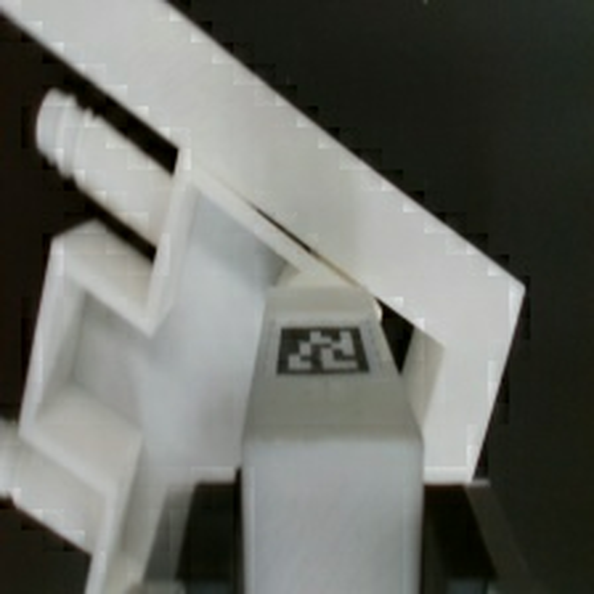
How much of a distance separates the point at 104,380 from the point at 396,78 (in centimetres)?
13.0

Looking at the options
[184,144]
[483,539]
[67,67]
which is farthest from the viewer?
[67,67]

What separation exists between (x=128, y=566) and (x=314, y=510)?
0.133 metres

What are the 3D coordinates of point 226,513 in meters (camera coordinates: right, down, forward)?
(-0.014, 0.023, 0.076)

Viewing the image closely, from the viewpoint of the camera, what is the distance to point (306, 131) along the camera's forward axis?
0.129 metres

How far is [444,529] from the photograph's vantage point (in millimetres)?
75

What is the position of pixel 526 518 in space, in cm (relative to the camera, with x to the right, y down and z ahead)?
(9.5, 5.4, 17.8)

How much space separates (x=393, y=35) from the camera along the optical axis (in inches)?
6.09

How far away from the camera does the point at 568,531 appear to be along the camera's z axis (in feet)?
0.585

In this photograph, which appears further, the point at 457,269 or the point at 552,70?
the point at 552,70

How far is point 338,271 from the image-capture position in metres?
0.138

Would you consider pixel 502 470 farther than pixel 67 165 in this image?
Yes

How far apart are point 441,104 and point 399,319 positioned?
0.048 m

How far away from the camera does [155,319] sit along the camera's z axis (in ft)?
0.458

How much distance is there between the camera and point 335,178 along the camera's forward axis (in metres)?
0.132

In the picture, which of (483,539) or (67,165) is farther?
(67,165)

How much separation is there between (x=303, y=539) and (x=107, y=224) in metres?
0.123

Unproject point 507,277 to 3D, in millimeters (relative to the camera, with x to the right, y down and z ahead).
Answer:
(67, -3, 137)

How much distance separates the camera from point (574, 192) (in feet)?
0.532

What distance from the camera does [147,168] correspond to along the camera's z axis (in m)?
0.147

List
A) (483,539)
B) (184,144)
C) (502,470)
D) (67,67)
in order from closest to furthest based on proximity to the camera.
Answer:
(483,539), (184,144), (67,67), (502,470)

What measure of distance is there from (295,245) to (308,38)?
0.159ft

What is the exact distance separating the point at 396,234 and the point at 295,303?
0.044 meters
